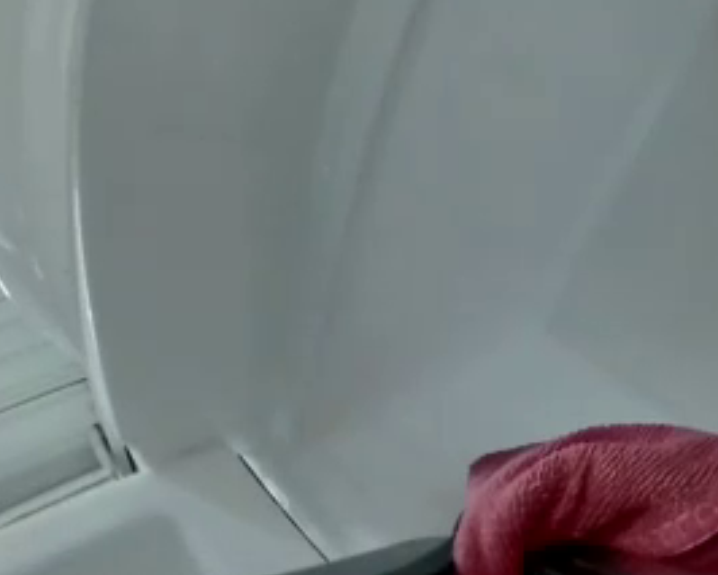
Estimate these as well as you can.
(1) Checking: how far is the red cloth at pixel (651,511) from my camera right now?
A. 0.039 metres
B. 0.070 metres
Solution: B
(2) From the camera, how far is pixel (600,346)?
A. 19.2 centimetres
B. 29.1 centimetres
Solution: A
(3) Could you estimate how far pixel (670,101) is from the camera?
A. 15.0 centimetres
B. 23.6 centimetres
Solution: A
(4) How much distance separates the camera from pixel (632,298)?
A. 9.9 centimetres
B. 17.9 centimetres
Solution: B
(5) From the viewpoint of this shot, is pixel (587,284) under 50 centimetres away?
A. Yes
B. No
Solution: A
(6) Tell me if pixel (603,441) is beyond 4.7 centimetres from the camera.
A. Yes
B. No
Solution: A
